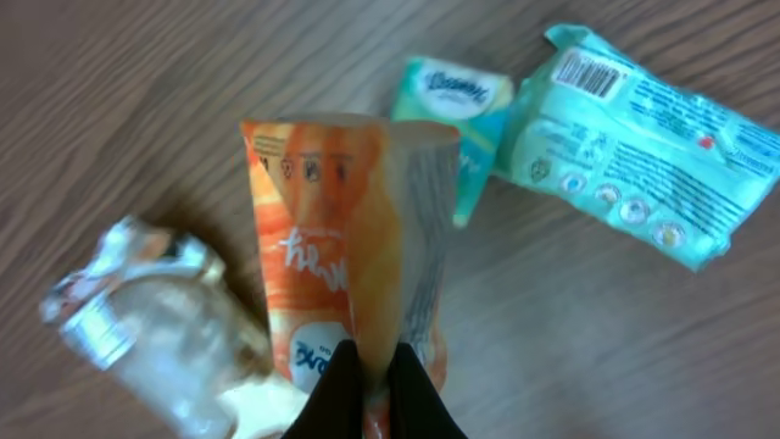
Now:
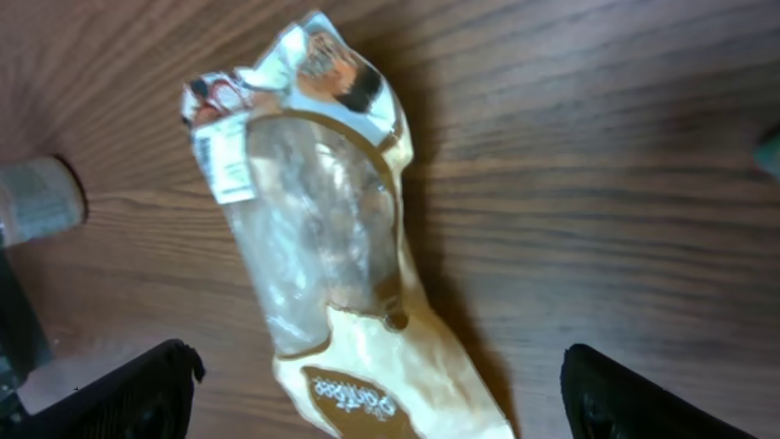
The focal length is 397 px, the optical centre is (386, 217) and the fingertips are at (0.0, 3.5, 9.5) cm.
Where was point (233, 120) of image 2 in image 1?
[92, 300]
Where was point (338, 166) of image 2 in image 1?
[177, 300]
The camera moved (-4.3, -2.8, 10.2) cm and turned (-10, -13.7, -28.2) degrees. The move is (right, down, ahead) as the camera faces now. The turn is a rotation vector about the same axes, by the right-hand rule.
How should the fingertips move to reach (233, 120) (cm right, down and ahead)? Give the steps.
In image 1: (92, 300)
Lens distortion: small
With the camera's turn undone = (92, 300) rotated by (10, 13.7, 28.2) degrees = (227, 117)
Shift in x = 227 - 233 = -6 px, too small to triangulate
Depth by eye ≈ 17.6 cm
Right of the camera = (x - centre x) * depth / focal length = (233 - 386) * 17.6 / 397 = -6.8 cm
Down from the camera = (y - centre y) * depth / focal length = (120 - 217) * 17.6 / 397 = -4.3 cm
From the fingertips = (right, down, depth) - fingertips = (-6.8, -4.3, 17.6) - (0.0, 3.5, 9.5) = (-6.8, -7.8, 8.1) cm
Between the fingers? no
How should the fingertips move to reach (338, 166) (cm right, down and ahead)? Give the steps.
In image 1: (177, 300)
Lens distortion: too large to triangulate
Depth by eye ≈ 15.1 cm
Right of the camera = (x - centre x) * depth / focal length = (338 - 386) * 15.1 / 397 = -1.8 cm
Down from the camera = (y - centre y) * depth / focal length = (166 - 217) * 15.1 / 397 = -1.9 cm
From the fingertips = (right, down, depth) - fingertips = (-1.8, -1.9, 15.1) - (0.0, 3.5, 9.5) = (-1.8, -5.4, 5.6) cm
Between the fingers? no
